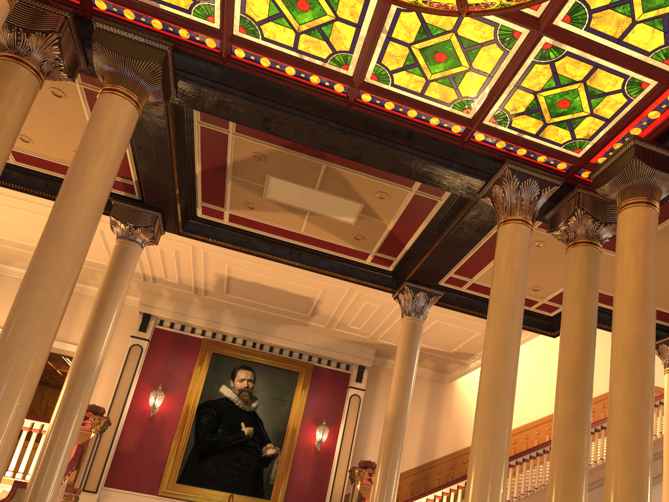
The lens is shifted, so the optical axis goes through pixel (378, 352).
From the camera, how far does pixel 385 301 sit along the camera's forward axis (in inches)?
418

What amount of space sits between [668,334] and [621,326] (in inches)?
190

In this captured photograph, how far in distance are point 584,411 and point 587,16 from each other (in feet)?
11.0

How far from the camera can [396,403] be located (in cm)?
830

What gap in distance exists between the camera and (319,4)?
473cm

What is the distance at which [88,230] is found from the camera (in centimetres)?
463

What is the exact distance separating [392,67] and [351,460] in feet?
30.9

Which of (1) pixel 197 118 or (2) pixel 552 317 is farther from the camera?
(2) pixel 552 317

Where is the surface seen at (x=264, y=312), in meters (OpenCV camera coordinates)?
(-2.50, -0.85, 12.27)

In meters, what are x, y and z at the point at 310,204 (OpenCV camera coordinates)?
(-0.97, -2.00, 7.70)

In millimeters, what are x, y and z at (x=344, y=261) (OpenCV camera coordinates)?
(-568, -1442, 8992)

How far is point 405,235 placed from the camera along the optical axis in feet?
26.4

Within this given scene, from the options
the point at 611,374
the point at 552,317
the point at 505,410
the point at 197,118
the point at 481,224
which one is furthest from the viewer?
the point at 552,317

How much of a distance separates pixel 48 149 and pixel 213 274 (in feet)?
12.2

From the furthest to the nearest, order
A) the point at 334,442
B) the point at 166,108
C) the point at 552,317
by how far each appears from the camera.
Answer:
the point at 334,442 → the point at 552,317 → the point at 166,108

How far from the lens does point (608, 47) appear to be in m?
4.67

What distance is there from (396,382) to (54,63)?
553 centimetres

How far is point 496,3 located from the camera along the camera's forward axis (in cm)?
425

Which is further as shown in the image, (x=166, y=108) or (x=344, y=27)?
(x=166, y=108)

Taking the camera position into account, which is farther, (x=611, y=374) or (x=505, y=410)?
(x=505, y=410)

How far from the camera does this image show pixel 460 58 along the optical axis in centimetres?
501

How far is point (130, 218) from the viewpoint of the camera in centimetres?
776

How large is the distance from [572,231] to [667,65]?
175 centimetres
